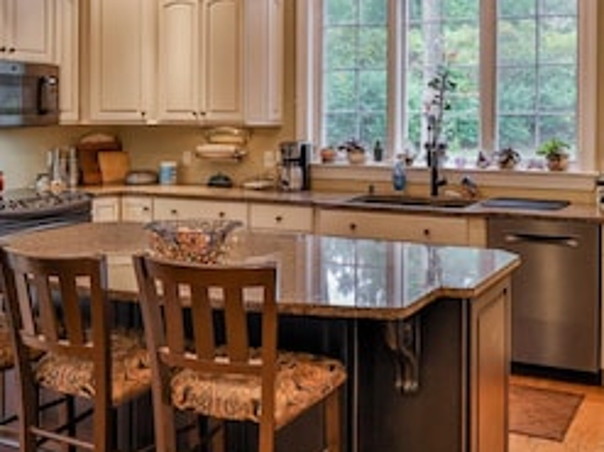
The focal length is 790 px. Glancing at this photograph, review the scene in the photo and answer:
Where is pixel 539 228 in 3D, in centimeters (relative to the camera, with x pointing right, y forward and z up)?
(125, 406, -1)

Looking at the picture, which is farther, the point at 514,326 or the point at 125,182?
the point at 125,182

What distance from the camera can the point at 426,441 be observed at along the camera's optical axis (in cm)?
254

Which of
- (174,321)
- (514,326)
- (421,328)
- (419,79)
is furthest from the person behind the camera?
(419,79)

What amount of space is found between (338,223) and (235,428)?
2.19 metres

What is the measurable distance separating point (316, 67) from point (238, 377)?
3.61 m

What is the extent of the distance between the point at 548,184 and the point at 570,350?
1027mm

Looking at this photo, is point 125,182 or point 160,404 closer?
point 160,404

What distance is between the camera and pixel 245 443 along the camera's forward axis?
2.71 meters

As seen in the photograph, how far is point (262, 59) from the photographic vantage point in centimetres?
532

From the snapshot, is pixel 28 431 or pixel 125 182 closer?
pixel 28 431

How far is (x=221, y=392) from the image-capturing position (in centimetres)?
219

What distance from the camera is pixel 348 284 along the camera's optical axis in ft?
8.01

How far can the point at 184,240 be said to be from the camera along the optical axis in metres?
2.51

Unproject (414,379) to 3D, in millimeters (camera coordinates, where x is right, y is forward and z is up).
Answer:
(359, 2514, -471)

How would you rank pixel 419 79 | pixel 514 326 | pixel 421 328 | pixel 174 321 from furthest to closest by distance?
pixel 419 79, pixel 514 326, pixel 421 328, pixel 174 321

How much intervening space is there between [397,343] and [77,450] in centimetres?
124

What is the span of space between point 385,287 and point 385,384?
0.37 m

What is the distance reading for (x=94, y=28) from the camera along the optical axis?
17.8ft

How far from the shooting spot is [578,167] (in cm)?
456

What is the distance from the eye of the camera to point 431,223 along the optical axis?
4.34 meters

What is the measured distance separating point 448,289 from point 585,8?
280 cm

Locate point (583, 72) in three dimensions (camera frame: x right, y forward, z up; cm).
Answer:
(167, 445, 91)
